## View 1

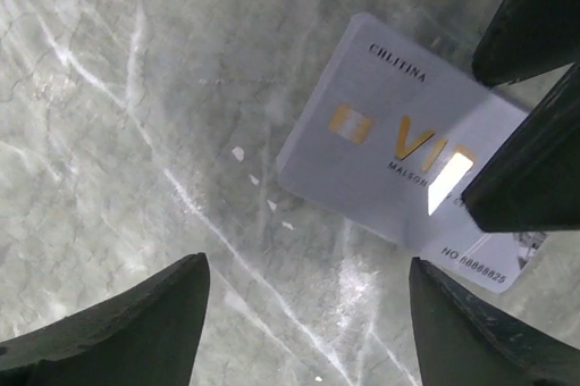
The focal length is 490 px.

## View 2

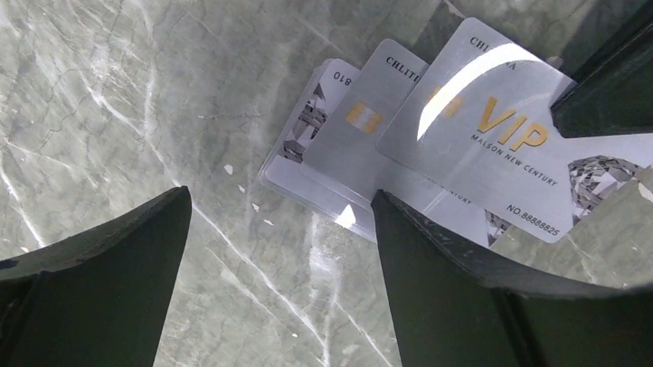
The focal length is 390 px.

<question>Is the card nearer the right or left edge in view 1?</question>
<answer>right</answer>
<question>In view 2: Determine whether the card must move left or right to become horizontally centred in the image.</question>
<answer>left</answer>
